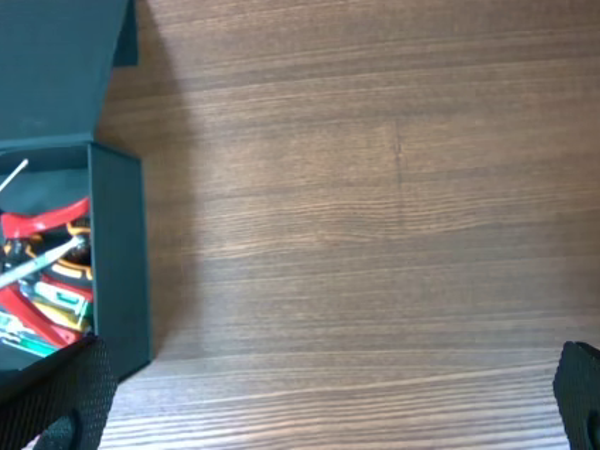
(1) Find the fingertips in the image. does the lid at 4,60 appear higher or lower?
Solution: higher
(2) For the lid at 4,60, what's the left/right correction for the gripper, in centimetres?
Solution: left: 27.6
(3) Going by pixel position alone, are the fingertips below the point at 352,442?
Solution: no
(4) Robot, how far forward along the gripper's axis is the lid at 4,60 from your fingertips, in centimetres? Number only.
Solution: 31.5
